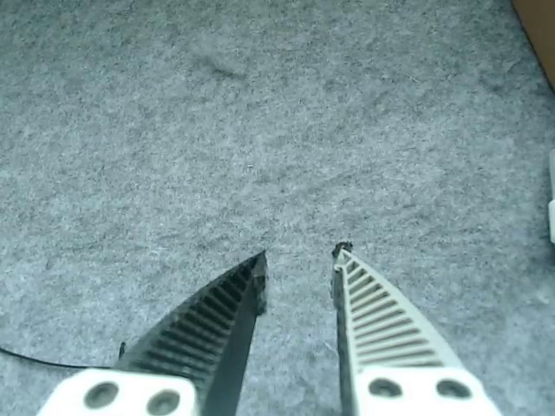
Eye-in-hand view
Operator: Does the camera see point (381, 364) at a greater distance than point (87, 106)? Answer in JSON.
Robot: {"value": false}
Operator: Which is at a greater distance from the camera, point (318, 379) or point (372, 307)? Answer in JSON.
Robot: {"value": "point (318, 379)"}
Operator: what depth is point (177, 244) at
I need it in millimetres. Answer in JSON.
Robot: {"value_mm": 204}
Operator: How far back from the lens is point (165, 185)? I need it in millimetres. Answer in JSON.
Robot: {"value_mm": 216}
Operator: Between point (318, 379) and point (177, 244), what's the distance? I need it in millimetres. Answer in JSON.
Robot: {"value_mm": 95}
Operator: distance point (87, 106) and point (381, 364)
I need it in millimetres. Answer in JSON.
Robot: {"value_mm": 234}
